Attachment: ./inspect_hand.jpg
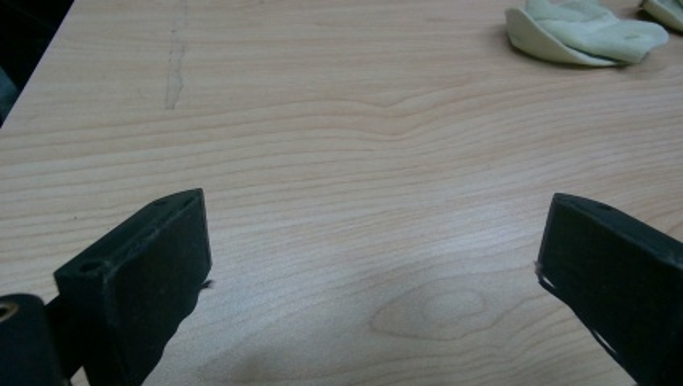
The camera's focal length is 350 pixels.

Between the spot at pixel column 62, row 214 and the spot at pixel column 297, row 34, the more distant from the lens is the spot at pixel column 297, row 34.
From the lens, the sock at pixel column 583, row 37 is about 0.254 m away.
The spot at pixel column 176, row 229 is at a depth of 0.074 m.
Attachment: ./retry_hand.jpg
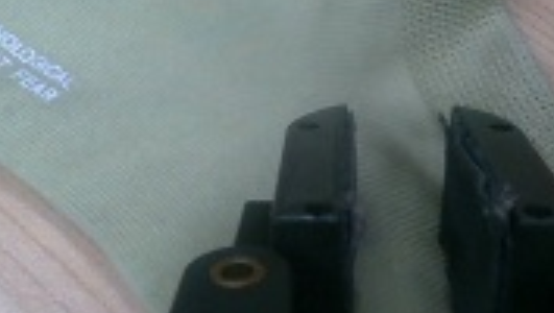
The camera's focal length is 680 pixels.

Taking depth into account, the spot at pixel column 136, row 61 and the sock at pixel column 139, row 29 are 0.006 m apart.
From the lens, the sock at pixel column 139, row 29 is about 0.125 m away.
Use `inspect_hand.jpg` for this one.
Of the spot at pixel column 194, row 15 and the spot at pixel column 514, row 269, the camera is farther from the spot at pixel column 194, row 15.
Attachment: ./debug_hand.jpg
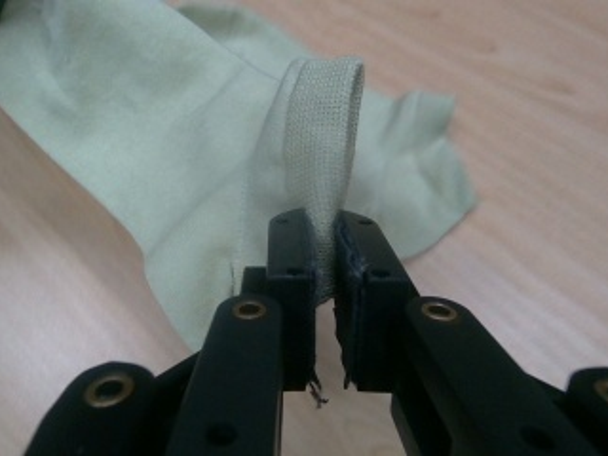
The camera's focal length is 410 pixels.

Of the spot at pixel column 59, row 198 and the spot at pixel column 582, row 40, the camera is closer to the spot at pixel column 59, row 198.
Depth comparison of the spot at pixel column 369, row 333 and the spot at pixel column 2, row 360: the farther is the spot at pixel column 2, row 360.
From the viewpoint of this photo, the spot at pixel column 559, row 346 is 0.193 m away.
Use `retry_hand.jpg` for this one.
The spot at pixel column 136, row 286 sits 0.112 m from the camera.
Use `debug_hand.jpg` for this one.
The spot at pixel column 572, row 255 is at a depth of 0.210 m.
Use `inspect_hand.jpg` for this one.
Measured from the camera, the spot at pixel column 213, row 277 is 0.130 m away.
